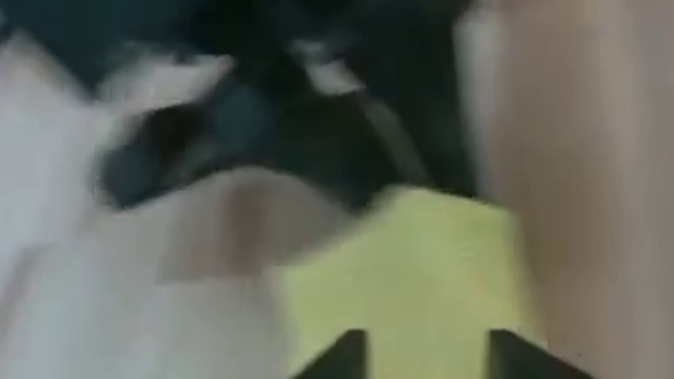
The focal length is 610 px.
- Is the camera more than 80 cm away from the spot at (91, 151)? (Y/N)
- N
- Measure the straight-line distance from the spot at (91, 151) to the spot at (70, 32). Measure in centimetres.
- approximately 19.8 cm
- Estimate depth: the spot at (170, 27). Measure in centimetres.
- approximately 12.3 cm
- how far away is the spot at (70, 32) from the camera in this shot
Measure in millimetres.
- approximately 125 mm
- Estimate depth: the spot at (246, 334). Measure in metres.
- approximately 0.211 m
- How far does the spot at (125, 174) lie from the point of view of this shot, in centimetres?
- approximately 20.0 cm
